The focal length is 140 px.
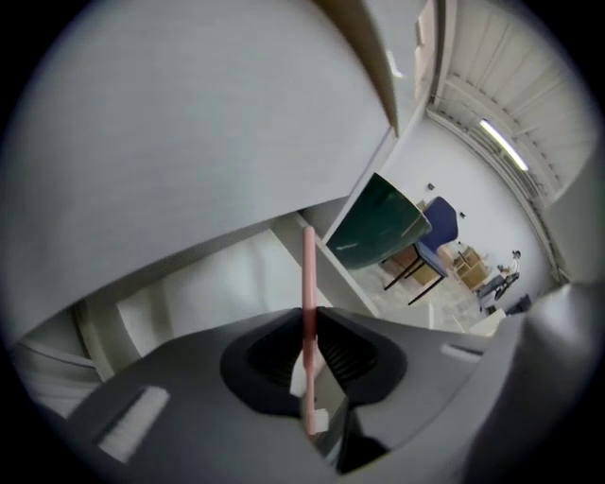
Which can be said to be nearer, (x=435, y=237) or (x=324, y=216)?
(x=324, y=216)

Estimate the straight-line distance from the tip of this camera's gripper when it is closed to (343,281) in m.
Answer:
0.090

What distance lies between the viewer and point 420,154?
8.402ft

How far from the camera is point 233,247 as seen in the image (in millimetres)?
186

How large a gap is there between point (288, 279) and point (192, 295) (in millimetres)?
127

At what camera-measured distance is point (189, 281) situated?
0.140 meters

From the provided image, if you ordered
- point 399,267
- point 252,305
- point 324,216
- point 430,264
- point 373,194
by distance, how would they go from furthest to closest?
1. point 399,267
2. point 430,264
3. point 373,194
4. point 324,216
5. point 252,305

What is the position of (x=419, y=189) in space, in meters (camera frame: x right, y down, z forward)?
(2.887, -1.291, 2.920)

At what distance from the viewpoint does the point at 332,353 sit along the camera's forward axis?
3.25 inches

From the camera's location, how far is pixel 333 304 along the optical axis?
0.215 metres

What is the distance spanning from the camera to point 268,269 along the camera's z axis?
0.195 meters

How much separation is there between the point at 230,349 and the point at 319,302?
17.6 centimetres

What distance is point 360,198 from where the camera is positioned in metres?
0.351

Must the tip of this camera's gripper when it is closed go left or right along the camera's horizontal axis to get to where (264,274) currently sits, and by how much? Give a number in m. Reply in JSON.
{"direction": "left", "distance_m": 0.064}

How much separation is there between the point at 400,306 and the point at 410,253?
59.9 centimetres

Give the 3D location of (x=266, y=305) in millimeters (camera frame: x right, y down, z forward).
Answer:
(-50, 84, 169)

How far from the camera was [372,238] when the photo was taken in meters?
0.434

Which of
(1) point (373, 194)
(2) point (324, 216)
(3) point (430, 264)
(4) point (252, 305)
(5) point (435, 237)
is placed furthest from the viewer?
(5) point (435, 237)

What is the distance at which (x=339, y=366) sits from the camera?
74 millimetres

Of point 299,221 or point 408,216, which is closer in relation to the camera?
point 299,221

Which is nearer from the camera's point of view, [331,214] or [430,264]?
[331,214]

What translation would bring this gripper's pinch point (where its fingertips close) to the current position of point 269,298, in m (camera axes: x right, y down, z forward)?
(-0.054, 0.022, 0.065)

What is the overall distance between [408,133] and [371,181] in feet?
11.497

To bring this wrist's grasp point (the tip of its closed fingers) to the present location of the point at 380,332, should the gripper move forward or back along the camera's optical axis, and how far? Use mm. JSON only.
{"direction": "back", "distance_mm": 51}

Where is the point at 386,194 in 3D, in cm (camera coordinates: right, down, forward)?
(19.4, -11.1, 30.6)

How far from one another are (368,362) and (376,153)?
166 millimetres

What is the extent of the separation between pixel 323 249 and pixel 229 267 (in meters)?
0.127
